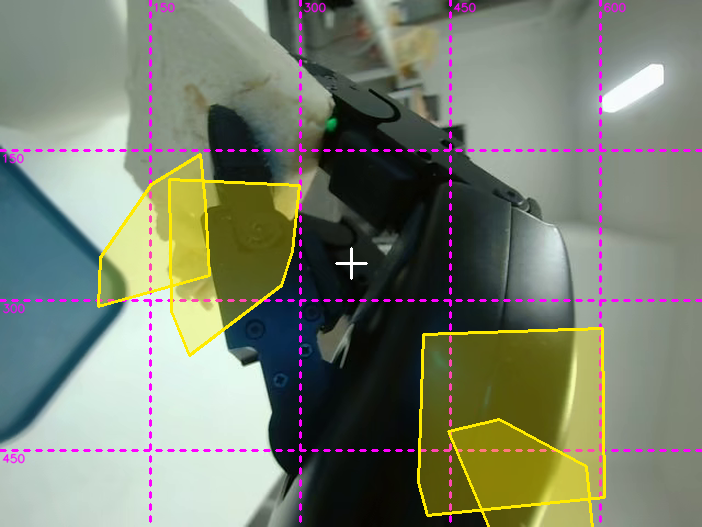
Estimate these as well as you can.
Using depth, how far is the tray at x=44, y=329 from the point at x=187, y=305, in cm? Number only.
16.4
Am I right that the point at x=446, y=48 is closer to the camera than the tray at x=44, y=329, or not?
no
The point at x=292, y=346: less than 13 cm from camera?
yes
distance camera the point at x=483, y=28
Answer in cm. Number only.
451.4
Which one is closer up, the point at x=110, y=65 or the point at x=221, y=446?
point at x=110, y=65
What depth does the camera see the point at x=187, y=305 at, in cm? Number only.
43.3
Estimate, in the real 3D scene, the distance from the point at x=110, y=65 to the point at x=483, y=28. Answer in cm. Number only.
569.8
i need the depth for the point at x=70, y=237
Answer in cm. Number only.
29.9
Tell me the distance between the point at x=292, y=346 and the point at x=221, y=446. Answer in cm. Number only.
51.5
